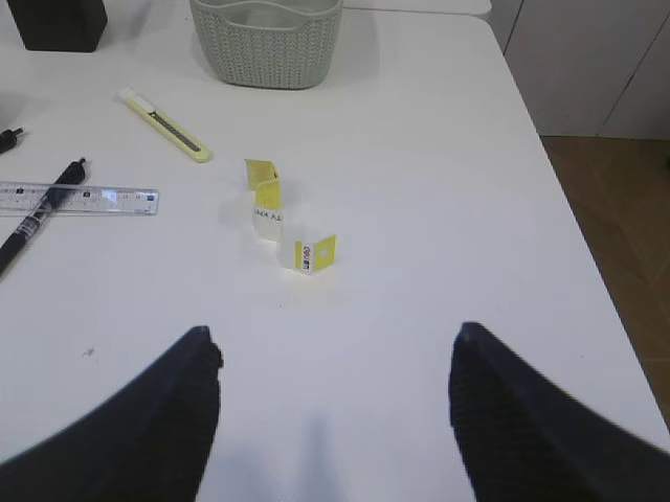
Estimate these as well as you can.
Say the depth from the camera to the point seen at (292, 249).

39.5 cm

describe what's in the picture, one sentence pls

A white tabletop with a folded yellow-and-white piece in the middle, a grey basket and a black object at the back, and a yellow cutter-like tool, a clear ruler and black pen-like items on the left, with two dark gripper fingers at the bottom.

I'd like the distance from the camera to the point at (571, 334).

39.0 cm

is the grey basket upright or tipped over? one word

Upright

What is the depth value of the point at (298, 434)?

33.0 cm

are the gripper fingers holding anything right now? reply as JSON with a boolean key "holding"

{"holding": false}

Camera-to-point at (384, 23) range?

66.1 cm

